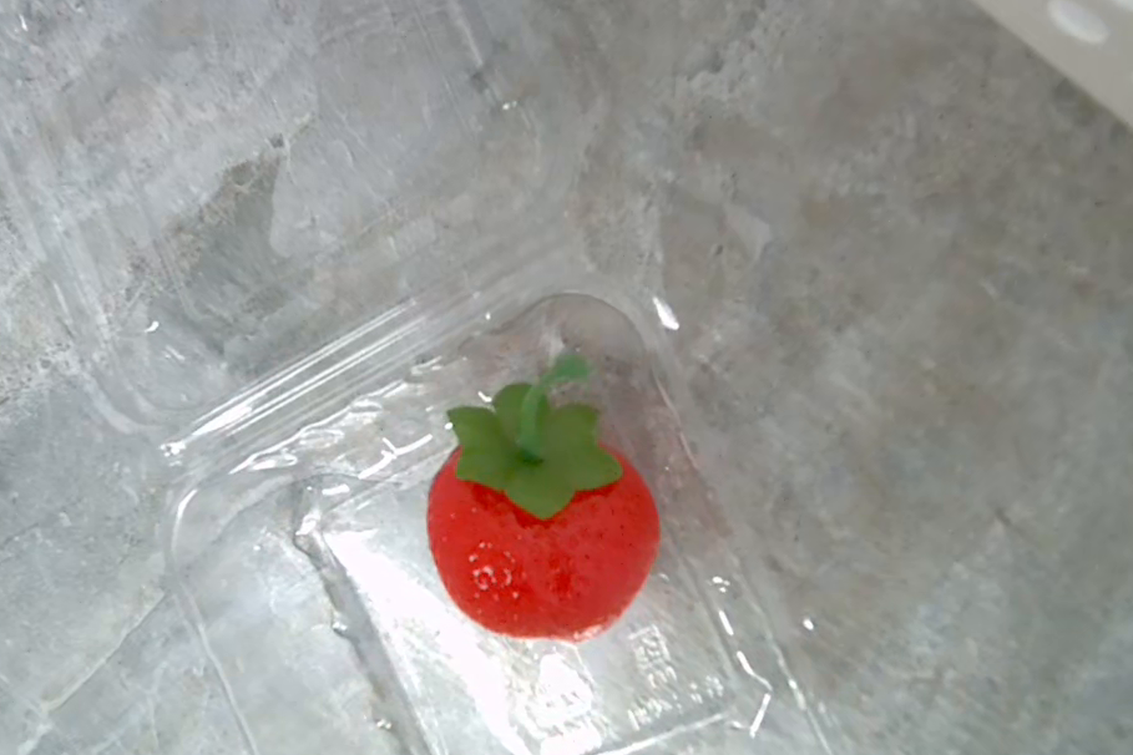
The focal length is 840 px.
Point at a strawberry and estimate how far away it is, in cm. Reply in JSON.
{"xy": [539, 505], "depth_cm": 13.8}
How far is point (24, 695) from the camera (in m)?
0.204
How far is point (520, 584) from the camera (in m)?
0.140
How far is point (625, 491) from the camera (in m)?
0.142
